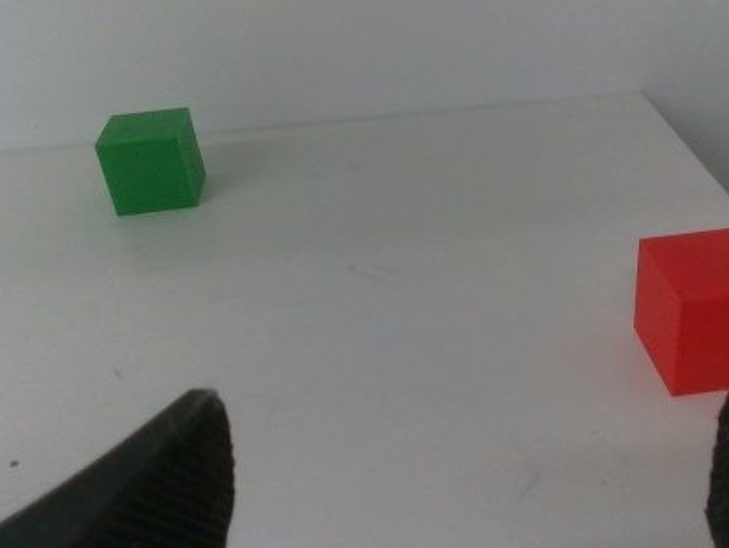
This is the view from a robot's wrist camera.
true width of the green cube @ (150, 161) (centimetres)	6
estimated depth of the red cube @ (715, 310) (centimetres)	32
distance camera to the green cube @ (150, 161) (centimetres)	51
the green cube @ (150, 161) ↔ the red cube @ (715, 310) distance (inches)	14
